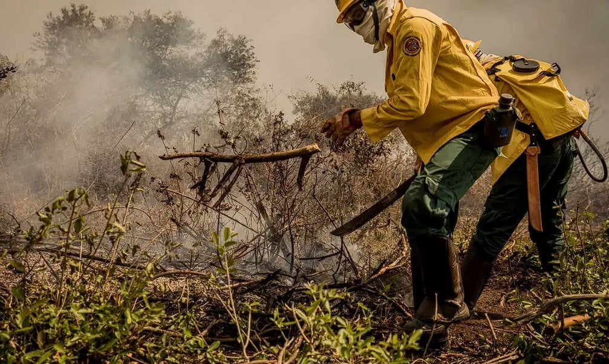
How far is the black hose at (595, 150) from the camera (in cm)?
299.8
